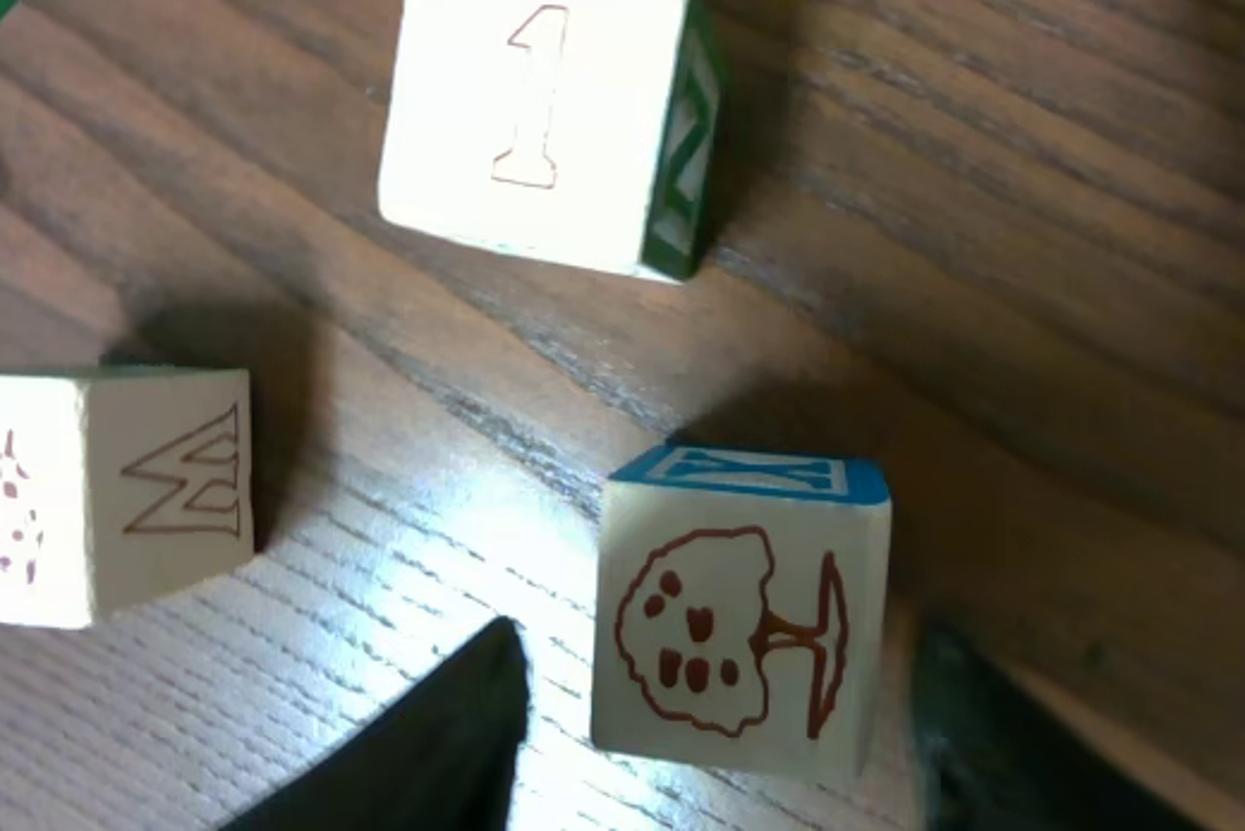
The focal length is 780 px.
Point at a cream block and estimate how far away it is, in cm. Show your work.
Position in the image: (736, 607)
Edge pixels: (598, 599), (882, 624)
Size in the image = √((882 - 598)² + (624 - 599)²) = 285 px
True size ≈ 3.0 cm
Depth = focal length × true size / size in the image = 780 × 3.0 / 285 = 8.2 cm
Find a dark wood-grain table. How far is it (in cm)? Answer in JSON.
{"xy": [1191, 257], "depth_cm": 10.0}
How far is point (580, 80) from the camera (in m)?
0.080
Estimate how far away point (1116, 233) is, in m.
0.101
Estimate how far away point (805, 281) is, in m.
0.107
